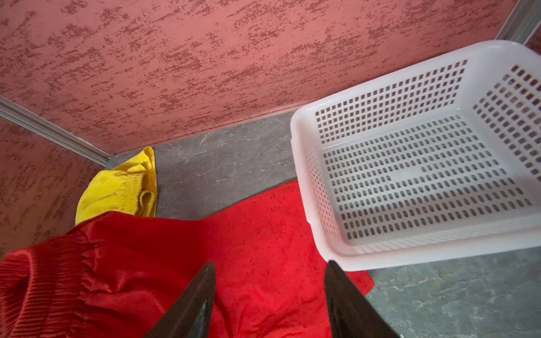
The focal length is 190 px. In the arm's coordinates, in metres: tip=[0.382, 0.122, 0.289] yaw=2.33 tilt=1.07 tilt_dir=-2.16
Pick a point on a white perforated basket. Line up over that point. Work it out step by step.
White perforated basket: at (418, 149)
Where the gripper would land: (326, 285)
Error right in the picture ≈ 0.203 m
Error up in the picture ≈ 0.203 m
Picture right, in the arm's axes = (cos(yaw), sin(yaw)) = (cos(2.33), sin(2.33)) = (-0.688, 0.725)
Picture up, in the arm's axes = (-sin(yaw), cos(yaw)) = (-0.725, -0.688)
Move = error right × picture right + error up × picture up = 0.203 × (-0.688, 0.725) + 0.203 × (-0.725, -0.688) = (-0.287, 0.008) m
Target = tip + move = (0.382, 0.122) + (-0.287, 0.008) = (0.095, 0.130) m
Distance to move = √((-0.287)² + 0.008²) = 0.287 m
Already lined up (within 0.02 m)? 0.287 ≥ 0.02, so no
